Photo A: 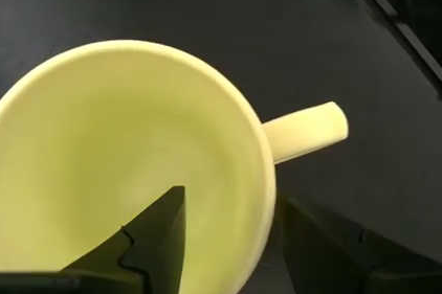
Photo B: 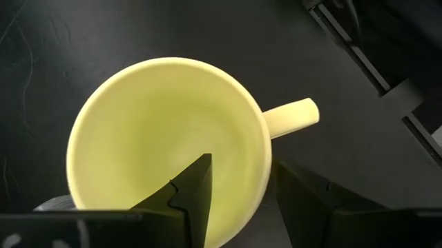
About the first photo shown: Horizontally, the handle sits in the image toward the right.
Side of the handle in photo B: right.
